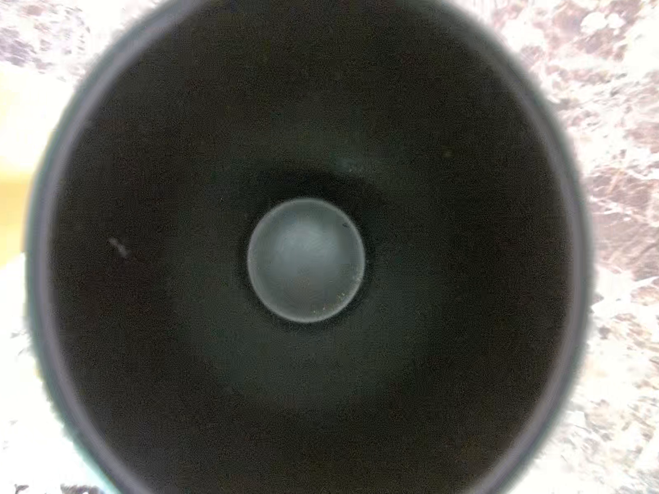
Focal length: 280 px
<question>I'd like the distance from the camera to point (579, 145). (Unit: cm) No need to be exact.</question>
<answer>21 centimeters</answer>
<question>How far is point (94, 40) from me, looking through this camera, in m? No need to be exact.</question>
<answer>0.20 meters</answer>
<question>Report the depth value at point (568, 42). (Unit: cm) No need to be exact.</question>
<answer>21 centimeters</answer>
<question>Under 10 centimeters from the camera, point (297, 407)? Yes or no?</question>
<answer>Yes</answer>
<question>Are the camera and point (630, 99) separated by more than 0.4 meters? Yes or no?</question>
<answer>No</answer>
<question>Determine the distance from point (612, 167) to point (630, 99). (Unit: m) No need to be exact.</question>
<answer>0.05 meters</answer>
